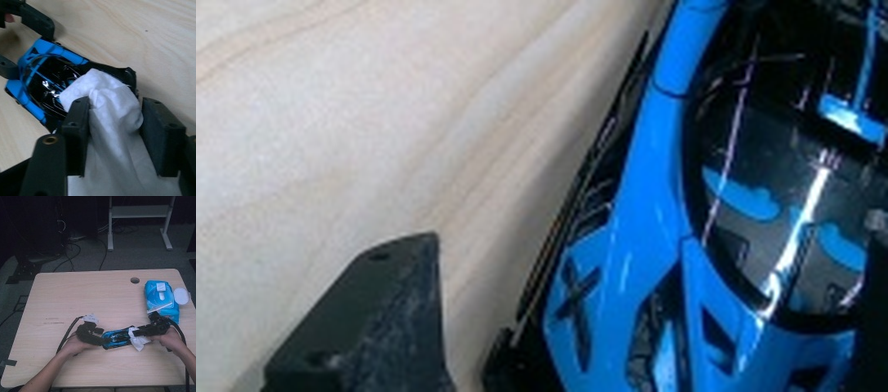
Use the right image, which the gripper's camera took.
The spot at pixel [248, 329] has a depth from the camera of 10.7 cm.
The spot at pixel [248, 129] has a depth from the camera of 12.4 cm.
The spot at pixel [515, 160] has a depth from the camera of 13.4 cm.
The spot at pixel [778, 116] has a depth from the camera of 10.3 cm.
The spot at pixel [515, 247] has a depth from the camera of 12.5 cm.
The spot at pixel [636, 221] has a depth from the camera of 9.2 cm.
